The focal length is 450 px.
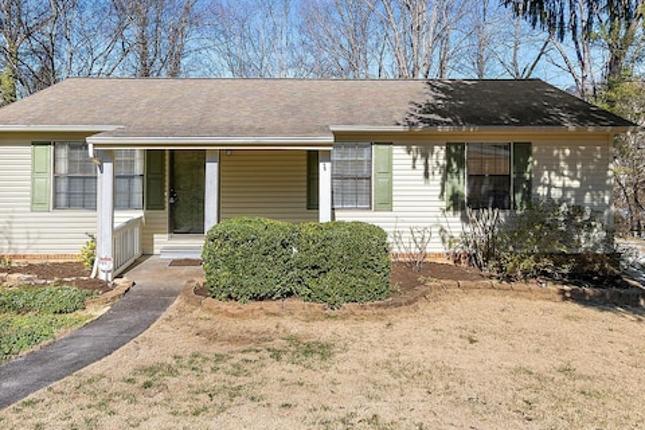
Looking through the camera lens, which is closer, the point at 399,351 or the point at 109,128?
the point at 399,351

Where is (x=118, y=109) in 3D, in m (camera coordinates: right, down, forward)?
(-4.23, -2.19, 9.23)

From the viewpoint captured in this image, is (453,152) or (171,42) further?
(171,42)

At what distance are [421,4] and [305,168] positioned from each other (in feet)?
45.9

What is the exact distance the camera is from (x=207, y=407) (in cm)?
345

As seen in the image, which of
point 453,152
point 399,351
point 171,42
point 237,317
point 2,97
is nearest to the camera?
point 399,351

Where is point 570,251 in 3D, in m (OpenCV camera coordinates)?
(4.78, 0.71, 8.92)

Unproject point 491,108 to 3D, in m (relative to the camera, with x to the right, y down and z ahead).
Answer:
(3.54, -2.25, 9.59)

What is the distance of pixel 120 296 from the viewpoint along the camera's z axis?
21.5 feet

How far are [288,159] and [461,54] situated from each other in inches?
612

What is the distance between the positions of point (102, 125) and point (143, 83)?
10.8ft

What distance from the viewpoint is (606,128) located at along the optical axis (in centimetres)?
855

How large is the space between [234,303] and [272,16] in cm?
2086

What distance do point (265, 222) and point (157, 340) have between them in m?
2.10

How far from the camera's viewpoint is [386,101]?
1007 cm

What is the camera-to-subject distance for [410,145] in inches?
357

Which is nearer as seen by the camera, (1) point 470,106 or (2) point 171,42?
(1) point 470,106

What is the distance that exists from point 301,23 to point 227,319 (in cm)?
2094

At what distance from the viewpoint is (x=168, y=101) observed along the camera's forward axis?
9978 mm

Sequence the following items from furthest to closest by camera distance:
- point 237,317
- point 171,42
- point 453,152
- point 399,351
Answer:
point 171,42 > point 453,152 > point 237,317 > point 399,351

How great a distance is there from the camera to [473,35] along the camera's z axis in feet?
70.4

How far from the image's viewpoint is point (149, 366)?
423 centimetres

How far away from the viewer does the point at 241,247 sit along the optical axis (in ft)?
19.2
